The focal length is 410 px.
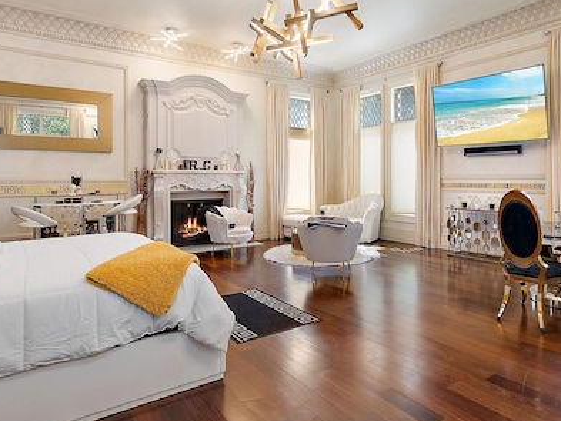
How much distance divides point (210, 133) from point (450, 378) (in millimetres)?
5550

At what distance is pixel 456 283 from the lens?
14.5 feet

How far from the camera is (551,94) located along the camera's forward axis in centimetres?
485

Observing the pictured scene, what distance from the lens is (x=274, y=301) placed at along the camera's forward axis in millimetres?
3989

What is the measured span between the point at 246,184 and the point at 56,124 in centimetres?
293

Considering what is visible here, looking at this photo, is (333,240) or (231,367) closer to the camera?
(231,367)

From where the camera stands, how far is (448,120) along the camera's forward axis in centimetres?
591

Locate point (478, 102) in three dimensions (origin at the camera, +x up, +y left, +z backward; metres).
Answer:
(1.54, -2.82, -5.52)

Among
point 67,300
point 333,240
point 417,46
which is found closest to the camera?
point 67,300

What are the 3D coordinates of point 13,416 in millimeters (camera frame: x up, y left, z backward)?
(-902, 1173, -2060)

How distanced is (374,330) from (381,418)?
3.83ft

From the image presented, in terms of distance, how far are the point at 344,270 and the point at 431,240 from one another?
6.90 feet

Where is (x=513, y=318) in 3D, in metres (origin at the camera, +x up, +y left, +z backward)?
(-0.88, -1.91, -3.30)

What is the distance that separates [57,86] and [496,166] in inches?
248

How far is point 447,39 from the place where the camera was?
606 cm

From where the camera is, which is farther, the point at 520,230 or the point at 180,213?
the point at 180,213

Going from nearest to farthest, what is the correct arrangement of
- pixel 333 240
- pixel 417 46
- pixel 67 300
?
1. pixel 67 300
2. pixel 333 240
3. pixel 417 46

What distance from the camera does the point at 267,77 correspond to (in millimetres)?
7611

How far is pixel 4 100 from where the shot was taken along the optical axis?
18.8ft

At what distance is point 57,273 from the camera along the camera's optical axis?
2283 millimetres

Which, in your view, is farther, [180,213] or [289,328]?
[180,213]

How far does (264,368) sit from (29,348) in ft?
4.14

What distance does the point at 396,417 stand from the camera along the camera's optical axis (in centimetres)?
207
